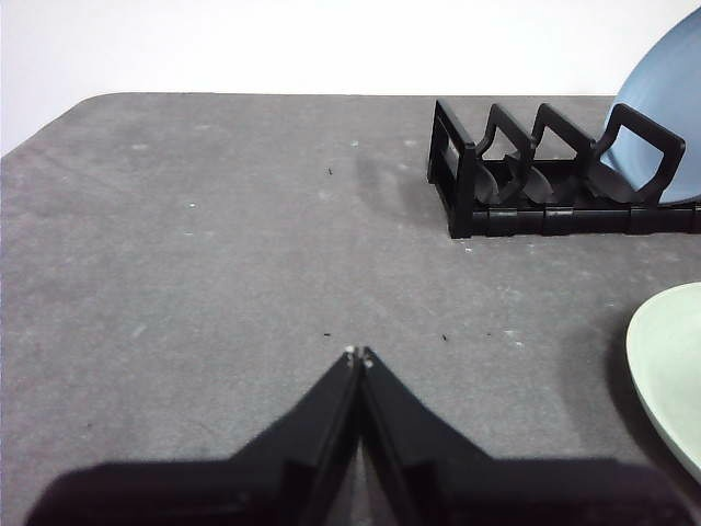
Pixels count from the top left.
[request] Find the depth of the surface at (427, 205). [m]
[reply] 0.446 metres
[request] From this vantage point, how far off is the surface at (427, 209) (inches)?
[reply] 17.3 inches
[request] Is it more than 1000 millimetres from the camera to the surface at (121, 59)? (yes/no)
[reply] no
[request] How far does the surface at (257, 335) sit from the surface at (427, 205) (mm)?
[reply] 214 millimetres
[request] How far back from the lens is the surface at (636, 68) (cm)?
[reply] 48.6 centimetres
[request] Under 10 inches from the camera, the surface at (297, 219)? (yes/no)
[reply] no
